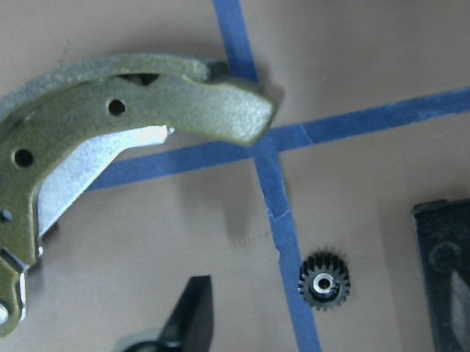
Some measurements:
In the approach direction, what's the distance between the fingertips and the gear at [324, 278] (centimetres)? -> 1.9 centimetres
